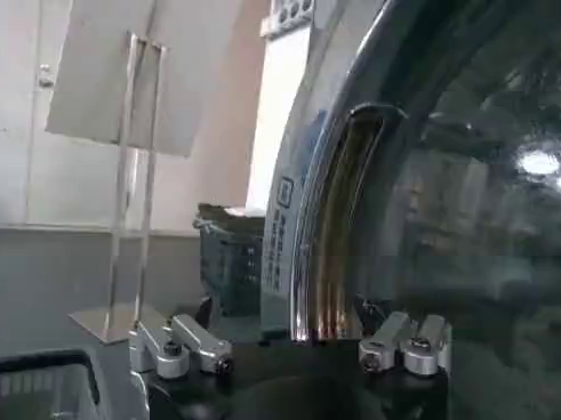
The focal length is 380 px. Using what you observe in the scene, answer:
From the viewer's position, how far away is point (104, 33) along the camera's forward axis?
3.961 feet

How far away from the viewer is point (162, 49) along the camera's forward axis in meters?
1.34

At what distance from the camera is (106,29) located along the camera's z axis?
47.54 inches

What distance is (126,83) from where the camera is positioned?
1322mm

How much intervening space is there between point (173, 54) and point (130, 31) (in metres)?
0.17

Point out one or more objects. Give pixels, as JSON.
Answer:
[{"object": "sticker", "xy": [279, 229]}]

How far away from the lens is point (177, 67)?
140.8cm

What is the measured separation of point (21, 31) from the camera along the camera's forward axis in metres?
2.77

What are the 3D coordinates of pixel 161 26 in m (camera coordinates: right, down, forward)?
(-0.416, -0.639, 1.314)

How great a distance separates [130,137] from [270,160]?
2.561ft

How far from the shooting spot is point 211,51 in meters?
1.47

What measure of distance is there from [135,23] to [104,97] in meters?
0.27

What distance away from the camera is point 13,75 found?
2805 millimetres

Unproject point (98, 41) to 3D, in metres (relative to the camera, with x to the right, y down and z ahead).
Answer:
(-0.589, -0.545, 1.209)

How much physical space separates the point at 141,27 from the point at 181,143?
44.3cm
